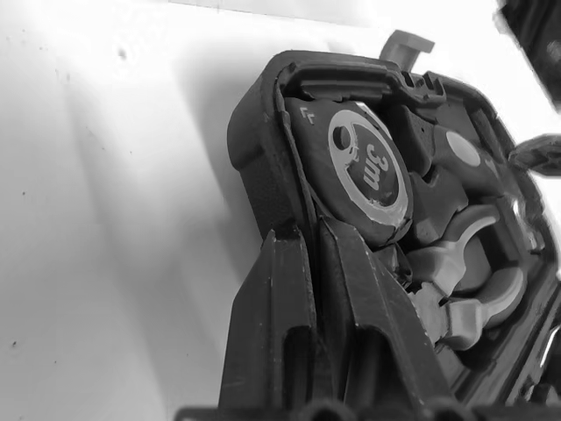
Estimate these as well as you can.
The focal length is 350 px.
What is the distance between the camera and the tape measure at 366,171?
116 mm
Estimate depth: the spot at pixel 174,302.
99 mm
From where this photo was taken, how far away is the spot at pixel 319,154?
104 mm
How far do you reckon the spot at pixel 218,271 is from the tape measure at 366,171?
58 mm
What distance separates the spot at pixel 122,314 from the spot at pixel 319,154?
71 mm
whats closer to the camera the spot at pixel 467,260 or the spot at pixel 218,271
the spot at pixel 218,271
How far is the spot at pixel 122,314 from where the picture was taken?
92 mm
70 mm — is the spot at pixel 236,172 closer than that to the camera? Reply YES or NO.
NO
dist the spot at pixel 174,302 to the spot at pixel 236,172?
50 mm
